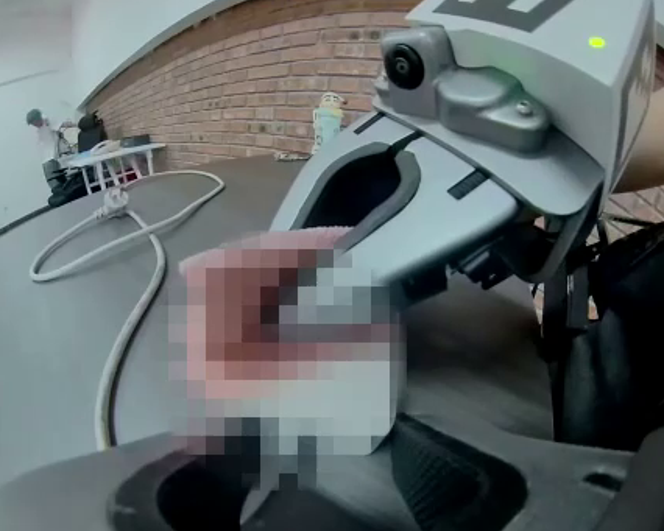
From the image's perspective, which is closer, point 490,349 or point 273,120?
point 490,349

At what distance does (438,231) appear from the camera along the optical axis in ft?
0.291

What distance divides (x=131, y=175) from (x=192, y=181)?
1.541 m

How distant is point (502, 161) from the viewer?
0.268 feet

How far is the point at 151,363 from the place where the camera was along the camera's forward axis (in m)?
0.111

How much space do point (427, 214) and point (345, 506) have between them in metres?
0.129

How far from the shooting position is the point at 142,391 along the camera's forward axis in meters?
0.095

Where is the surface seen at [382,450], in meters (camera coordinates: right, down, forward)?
(0.026, 0.088, 0.091)

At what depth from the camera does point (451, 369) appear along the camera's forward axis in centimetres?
13.8

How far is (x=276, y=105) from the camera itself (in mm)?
922

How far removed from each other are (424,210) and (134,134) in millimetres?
2680

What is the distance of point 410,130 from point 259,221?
230mm

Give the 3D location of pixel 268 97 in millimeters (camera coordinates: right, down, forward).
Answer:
(-263, -744, 924)

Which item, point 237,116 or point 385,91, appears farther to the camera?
point 237,116

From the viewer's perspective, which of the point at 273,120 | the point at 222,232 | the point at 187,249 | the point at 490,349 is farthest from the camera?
the point at 273,120

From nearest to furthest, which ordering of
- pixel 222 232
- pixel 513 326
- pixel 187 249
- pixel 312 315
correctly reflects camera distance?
1. pixel 312 315
2. pixel 513 326
3. pixel 187 249
4. pixel 222 232

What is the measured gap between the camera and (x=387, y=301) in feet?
0.322

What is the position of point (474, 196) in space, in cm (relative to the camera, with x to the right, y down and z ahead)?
(5.6, -2.8, 8.6)

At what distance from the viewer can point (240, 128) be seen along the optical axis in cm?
106.4

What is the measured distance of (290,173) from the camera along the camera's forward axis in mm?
579

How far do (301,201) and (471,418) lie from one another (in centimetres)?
15.6

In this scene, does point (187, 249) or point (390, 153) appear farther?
point (187, 249)

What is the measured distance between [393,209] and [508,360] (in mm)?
153
